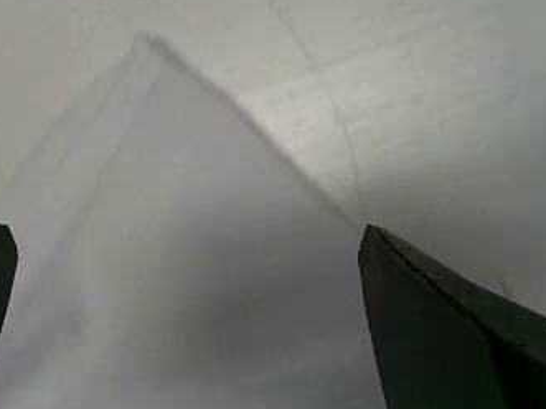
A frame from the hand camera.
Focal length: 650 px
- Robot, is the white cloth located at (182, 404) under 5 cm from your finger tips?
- no
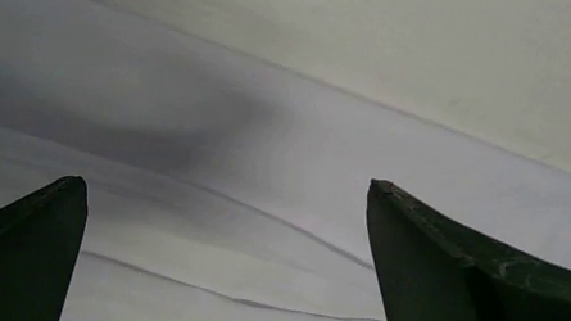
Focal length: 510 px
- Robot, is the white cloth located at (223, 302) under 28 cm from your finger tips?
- yes
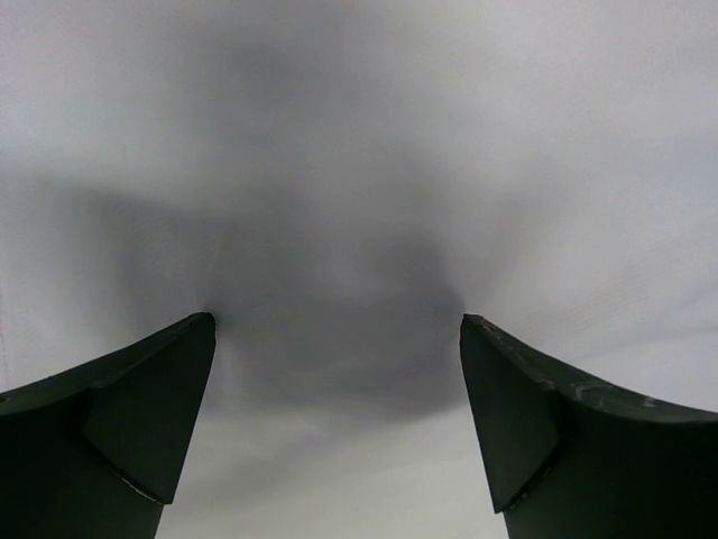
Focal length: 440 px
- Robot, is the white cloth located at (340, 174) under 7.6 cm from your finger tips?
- yes
